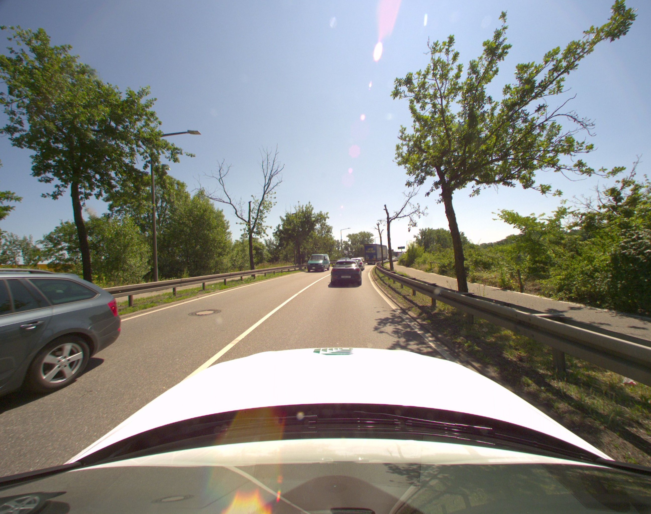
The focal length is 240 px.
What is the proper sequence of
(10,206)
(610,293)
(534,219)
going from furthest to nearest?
1. (10,206)
2. (534,219)
3. (610,293)

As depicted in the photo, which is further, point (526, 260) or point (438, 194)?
point (526, 260)

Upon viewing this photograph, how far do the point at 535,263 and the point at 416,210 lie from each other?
7867mm

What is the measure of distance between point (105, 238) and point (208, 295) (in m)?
15.5

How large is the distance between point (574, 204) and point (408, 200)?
840 cm

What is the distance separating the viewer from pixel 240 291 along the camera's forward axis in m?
11.6

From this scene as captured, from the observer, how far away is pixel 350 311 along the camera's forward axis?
6873 mm

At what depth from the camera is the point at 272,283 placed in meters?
15.0

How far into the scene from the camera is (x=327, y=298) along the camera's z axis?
9.36 metres

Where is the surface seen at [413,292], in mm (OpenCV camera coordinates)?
(3083, 1327, 9015)

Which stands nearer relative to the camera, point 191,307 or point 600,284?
point 600,284

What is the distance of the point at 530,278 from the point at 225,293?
12.4 m

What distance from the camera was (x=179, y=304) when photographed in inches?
330

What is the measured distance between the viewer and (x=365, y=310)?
23.4 ft

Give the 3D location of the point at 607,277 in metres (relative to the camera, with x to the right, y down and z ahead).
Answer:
(6.43, 0.50, 5.63)

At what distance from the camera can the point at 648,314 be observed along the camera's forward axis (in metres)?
4.92

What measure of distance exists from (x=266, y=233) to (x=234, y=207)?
2.94 metres

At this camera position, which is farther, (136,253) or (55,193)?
(136,253)

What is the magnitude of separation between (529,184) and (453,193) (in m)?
2.49

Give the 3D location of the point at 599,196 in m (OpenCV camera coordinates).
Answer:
(10.67, -2.32, 9.66)

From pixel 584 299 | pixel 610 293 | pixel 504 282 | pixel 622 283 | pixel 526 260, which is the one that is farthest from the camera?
pixel 526 260

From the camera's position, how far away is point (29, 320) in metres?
2.69

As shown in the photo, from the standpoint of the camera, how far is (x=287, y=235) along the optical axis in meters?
29.0
